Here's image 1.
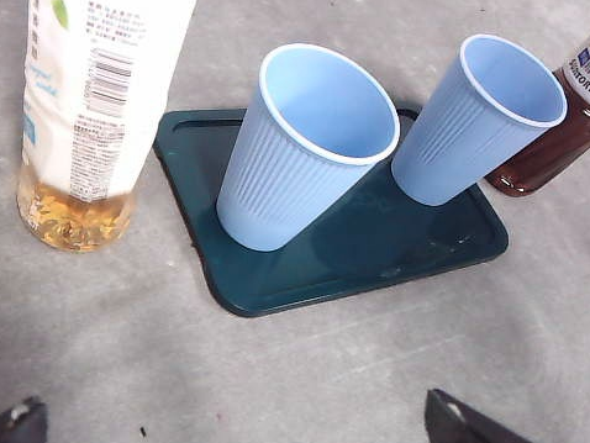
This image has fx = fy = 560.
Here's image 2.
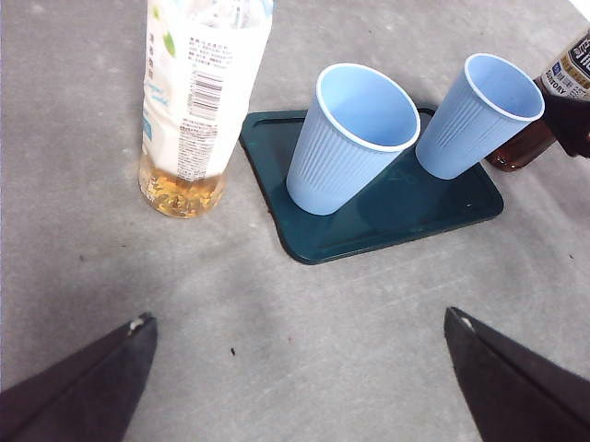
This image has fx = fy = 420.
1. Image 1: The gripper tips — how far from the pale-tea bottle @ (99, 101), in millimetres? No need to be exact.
158 millimetres
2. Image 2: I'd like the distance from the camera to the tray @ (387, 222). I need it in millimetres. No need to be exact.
397 millimetres
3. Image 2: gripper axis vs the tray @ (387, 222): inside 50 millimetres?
no
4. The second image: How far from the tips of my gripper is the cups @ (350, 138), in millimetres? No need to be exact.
183 millimetres
